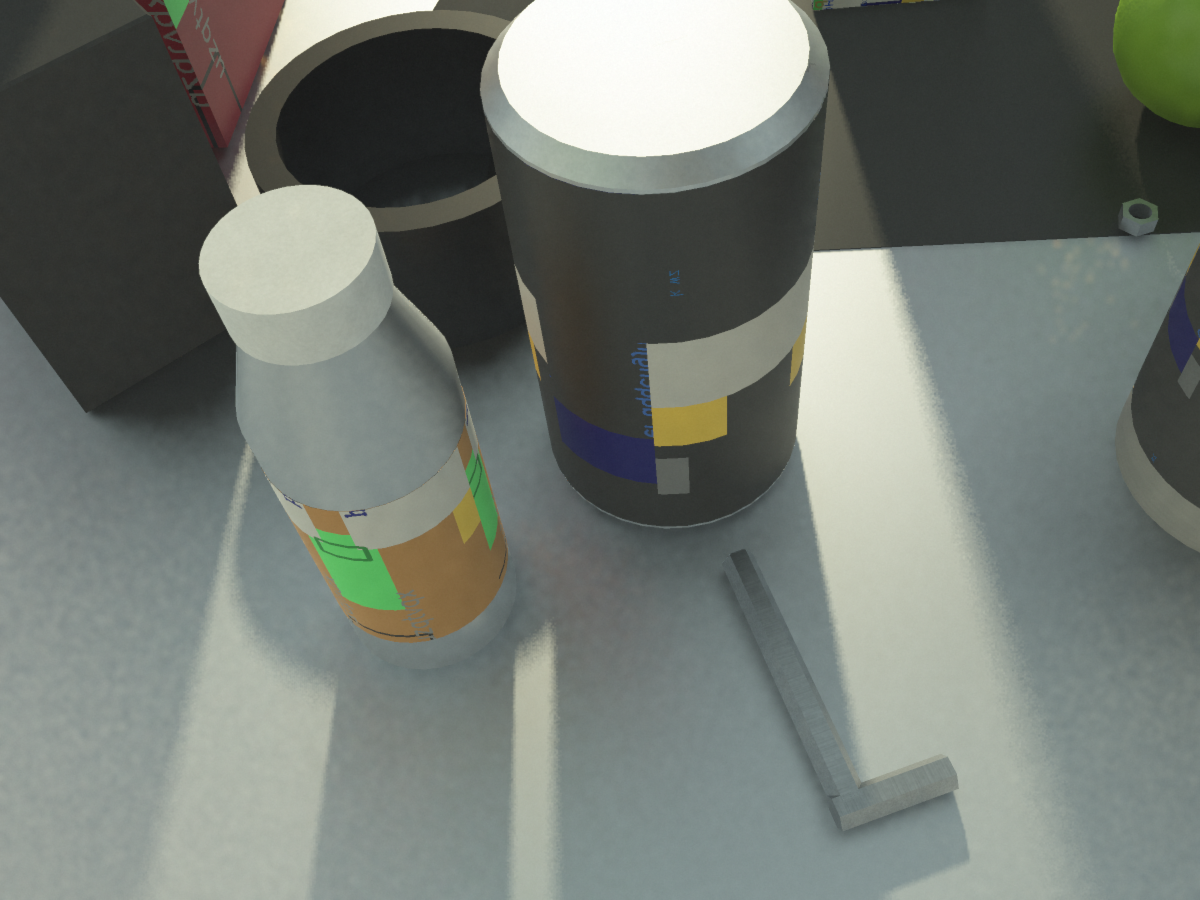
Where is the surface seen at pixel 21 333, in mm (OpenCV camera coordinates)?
(-177, -36, 361)

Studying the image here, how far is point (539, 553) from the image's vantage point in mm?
301

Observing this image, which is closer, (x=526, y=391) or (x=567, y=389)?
(x=567, y=389)

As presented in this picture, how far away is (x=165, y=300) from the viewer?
1.091ft

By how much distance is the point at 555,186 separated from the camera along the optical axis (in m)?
0.211

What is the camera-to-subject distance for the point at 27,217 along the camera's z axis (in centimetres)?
29.0

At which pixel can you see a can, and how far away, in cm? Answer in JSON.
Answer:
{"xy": [663, 239], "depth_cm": 21.4}

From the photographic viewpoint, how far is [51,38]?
276 mm

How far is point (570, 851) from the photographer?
258mm

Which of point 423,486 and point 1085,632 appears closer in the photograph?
point 423,486

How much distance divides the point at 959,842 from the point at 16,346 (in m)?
0.298

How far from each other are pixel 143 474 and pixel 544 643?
126mm

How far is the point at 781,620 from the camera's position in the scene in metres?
0.279

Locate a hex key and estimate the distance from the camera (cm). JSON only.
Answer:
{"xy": [817, 721], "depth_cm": 26.2}

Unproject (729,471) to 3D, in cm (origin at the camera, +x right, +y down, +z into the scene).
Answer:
(3.1, 0.5, 28.1)

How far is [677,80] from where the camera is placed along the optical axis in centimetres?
21.4

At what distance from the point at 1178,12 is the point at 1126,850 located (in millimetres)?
231

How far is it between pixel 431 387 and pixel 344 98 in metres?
0.177

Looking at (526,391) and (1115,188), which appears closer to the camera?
(526,391)
